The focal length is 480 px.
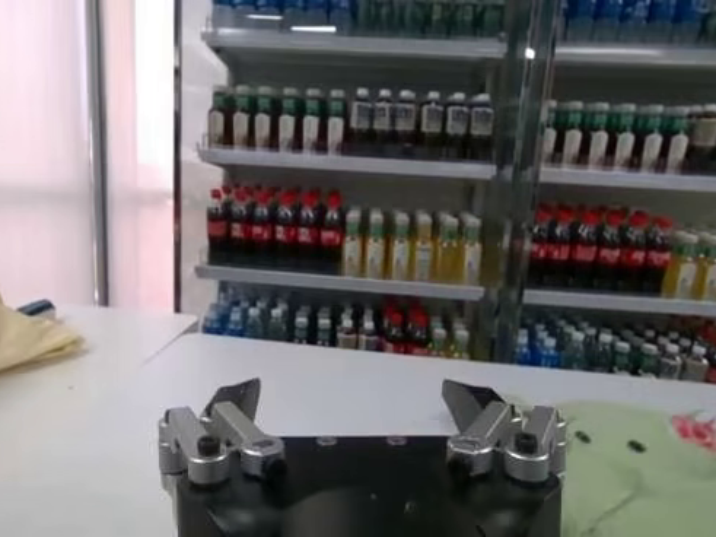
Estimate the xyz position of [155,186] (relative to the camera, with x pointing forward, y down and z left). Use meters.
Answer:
(2.161, -0.380, 0.938)

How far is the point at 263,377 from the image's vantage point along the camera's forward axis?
576mm

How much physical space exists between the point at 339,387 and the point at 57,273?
2.13 m

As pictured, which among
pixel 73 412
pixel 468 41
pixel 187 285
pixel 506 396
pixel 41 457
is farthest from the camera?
pixel 187 285

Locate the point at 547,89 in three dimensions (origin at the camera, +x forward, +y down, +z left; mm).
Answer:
(1301, -467, -493)

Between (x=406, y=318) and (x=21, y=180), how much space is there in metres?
1.86

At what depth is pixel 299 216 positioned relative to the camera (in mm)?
1486

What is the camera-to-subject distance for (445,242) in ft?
4.90

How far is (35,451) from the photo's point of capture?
390 millimetres

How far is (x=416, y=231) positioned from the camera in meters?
1.50

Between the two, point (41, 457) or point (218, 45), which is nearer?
point (41, 457)

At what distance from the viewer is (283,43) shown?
4.618 ft

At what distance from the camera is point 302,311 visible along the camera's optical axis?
1.62m

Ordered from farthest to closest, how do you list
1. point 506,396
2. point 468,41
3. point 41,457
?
point 468,41 > point 506,396 > point 41,457

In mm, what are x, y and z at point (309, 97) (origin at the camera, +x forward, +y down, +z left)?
(1460, -519, 148)

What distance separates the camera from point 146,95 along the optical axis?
207.7 centimetres

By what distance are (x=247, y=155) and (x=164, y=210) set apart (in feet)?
3.05

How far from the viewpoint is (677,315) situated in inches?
66.71

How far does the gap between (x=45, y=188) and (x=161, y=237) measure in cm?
55.6

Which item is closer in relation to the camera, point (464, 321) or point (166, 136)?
point (464, 321)

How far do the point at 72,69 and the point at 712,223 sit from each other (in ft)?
8.49

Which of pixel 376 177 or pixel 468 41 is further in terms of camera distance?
pixel 376 177

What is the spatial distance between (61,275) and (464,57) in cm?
197.5
